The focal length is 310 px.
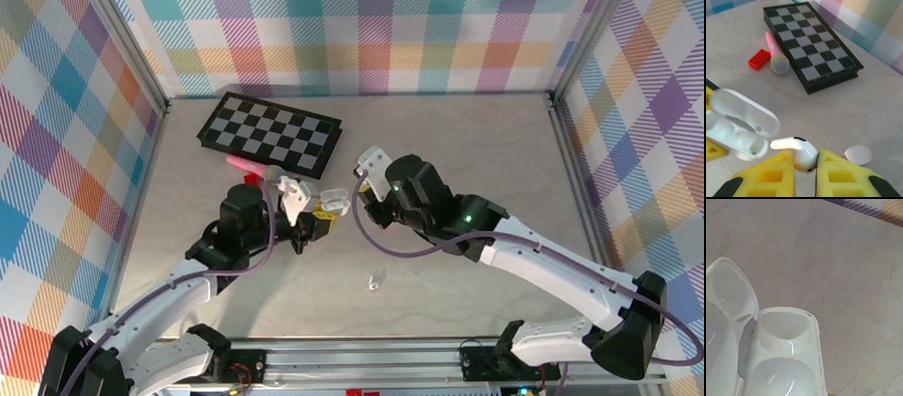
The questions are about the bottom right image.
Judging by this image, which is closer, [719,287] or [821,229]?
[719,287]

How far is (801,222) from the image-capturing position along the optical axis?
60.5 centimetres

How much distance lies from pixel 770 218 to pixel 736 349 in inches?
21.66

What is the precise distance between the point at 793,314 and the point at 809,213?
22.17 inches

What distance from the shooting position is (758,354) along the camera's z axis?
7.8 cm

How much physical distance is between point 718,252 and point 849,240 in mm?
244

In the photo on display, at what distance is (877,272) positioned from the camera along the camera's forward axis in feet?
1.710

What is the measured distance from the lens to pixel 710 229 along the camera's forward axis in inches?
20.88

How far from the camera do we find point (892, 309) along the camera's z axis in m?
0.460

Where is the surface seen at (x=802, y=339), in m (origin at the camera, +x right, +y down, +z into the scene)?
(-0.001, 0.012, 0.088)

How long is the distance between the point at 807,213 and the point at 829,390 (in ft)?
1.320

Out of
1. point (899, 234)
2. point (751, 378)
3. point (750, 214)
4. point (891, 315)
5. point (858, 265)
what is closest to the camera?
point (751, 378)

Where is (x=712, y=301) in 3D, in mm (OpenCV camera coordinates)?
(-23, 1, 75)

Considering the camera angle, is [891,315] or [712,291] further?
[891,315]

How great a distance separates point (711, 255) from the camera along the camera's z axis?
47.8cm

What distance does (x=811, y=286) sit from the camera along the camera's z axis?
46.7 centimetres

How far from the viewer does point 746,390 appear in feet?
0.214

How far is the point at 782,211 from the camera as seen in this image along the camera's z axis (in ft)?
2.043

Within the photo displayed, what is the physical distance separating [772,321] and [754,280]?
1.188ft

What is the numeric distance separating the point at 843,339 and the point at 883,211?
0.441 metres

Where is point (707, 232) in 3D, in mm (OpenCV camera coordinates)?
(-171, -115, 525)

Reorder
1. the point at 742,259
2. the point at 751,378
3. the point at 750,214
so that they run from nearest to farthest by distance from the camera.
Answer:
the point at 751,378 → the point at 742,259 → the point at 750,214
